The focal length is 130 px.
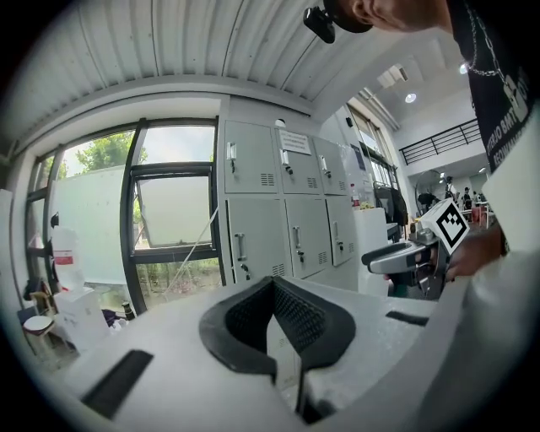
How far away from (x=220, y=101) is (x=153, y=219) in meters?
1.409

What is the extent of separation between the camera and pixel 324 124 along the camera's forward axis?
1.663m

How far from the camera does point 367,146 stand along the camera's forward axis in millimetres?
2767

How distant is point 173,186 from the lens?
1.119 meters

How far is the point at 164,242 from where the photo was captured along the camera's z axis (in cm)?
103.8

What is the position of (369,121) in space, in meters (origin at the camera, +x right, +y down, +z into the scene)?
(4.037, -3.808, 3.729)

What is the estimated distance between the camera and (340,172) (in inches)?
34.44

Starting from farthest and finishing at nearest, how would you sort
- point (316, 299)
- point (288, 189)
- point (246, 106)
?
1. point (246, 106)
2. point (288, 189)
3. point (316, 299)

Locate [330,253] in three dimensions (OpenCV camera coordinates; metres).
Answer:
(0.364, 0.239, 0.727)

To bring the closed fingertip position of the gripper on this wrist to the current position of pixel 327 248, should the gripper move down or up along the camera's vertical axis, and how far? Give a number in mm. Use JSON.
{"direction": "down", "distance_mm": 151}

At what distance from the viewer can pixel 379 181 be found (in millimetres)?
2729

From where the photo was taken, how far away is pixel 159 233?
1.029 m

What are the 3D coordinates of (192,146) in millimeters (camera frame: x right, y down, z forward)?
(-892, -782, 1218)

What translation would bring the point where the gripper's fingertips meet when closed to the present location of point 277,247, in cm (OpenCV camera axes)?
(2.1, 10.1, 47.9)

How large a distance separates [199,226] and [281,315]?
1325 millimetres

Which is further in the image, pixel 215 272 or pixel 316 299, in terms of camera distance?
pixel 215 272

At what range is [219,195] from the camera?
20.85 inches

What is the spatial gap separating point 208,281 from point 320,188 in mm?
1328

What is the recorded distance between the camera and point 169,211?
1.087 m

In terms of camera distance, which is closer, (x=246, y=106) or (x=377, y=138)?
(x=246, y=106)

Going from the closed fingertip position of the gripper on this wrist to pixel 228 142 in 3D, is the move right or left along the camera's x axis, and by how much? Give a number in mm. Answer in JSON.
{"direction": "left", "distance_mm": 223}

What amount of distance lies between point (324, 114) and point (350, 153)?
0.856m

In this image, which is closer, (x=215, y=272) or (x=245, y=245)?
(x=245, y=245)

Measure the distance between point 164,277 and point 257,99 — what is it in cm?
222.3

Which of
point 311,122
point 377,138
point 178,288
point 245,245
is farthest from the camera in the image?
point 377,138

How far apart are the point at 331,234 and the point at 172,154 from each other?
1697 mm

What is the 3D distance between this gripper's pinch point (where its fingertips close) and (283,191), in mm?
575
